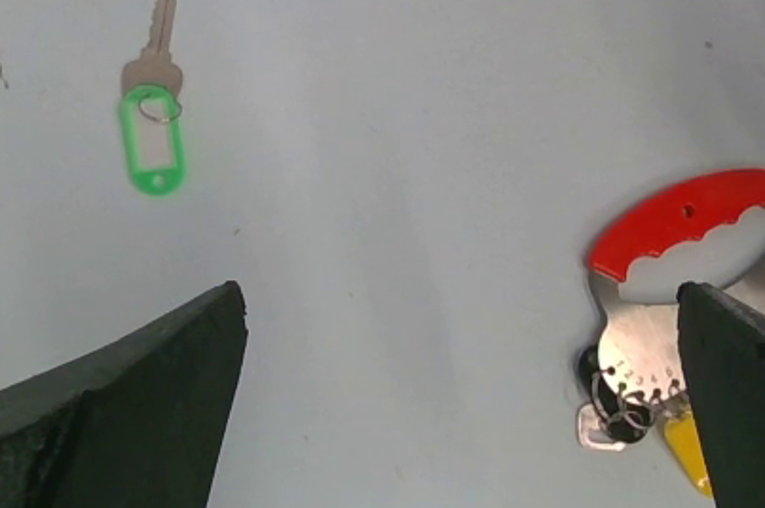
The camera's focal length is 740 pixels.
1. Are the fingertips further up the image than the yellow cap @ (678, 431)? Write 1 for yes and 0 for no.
1
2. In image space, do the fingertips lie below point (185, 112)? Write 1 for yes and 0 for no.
1
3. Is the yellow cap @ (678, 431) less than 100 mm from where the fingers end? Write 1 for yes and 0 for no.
0
